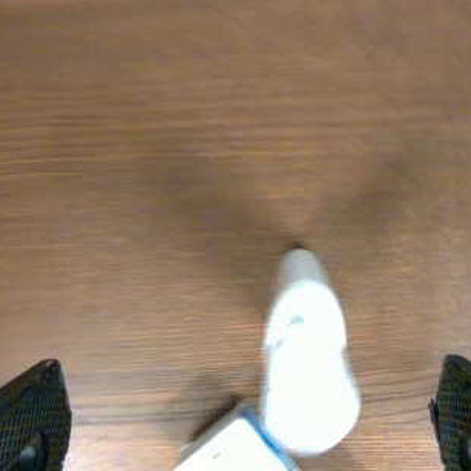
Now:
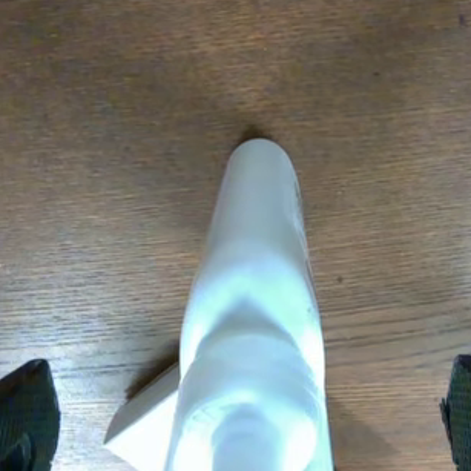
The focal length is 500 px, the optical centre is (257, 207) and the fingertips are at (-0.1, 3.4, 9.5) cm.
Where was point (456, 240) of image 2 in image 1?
[426, 324]
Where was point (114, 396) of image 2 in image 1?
[181, 439]
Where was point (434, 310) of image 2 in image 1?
[414, 376]
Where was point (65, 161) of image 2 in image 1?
[176, 258]
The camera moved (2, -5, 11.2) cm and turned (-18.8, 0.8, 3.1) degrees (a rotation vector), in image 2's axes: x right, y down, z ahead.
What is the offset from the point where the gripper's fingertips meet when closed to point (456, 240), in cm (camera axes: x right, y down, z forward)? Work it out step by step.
Match in image 1: (426, 324)
Lens distortion: small
With the camera's turn undone = (426, 324) rotated by (18.8, -0.8, -3.1) degrees = (417, 149)
Parallax in y = 149 - 240 = -91 px
Pixels from centre = 149 - 207 = -58 px
Depth = (focal length * move down - pixels from centre * move ahead) / parallax = (500 * (-5) - (-58) * 11.2) / (-91) = (-2500 - (-649.6)) / (-91) = -1850.4 / (-91) = 20.3 cm
Right of the camera = (x - centre x) * depth / focal length = (456 - 257) * 20.3 / 500 = 8.1 cm
Down from the camera = (y - centre y) * depth / focal length = (240 - 207) * 20.3 / 500 = 1.3 cm
Offset = (right, down, depth) - fingertips = (8.1, 1.3, 20.3) - (-0.1, 3.4, 9.5) = (8.2, -2.1, 10.8) cm
Is that point where the fingertips would close? no
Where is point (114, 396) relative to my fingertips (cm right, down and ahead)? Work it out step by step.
Match in image 1: (181, 439)
Lens distortion: small
With the camera's turn undone = (181, 439) rotated by (18.8, -0.8, -3.1) degrees = (188, 264)
Parallax in y = 264 - 396 = -132 px
Pixels from centre = 264 - 207 = 57 px
Depth = (focal length * move down - pixels from centre * move ahead) / parallax = (500 * (-5) - 57 * 11.2) / (-132) = (-2500 - 638.4) / (-132) = -3138.4 / (-132) = 23.8 cm
Right of the camera = (x - centre x) * depth / focal length = (114 - 257) * 23.8 / 500 = -6.8 cm
Down from the camera = (y - centre y) * depth / focal length = (396 - 207) * 23.8 / 500 = 9.0 cm
Offset = (right, down, depth) - fingertips = (-6.8, 9.0, 23.8) - (-0.1, 3.4, 9.5) = (-6.7, 5.6, 14.3) cm
Is that point where the fingertips would close? no
